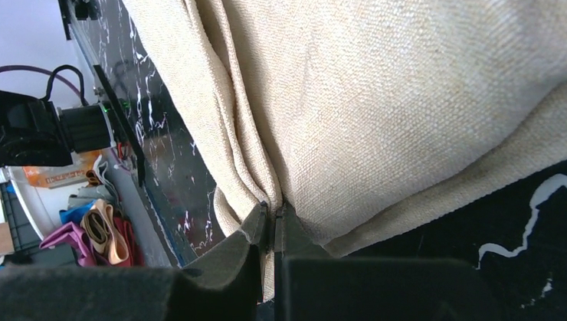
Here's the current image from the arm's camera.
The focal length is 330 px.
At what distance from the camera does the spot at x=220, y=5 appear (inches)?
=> Maybe 5.5 inches.
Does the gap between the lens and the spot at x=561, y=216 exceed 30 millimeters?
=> yep
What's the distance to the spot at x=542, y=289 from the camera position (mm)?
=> 77 millimeters, roughly.
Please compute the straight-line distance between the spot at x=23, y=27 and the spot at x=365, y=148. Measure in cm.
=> Around 72.4 centimeters.
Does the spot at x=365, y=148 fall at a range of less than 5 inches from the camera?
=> yep
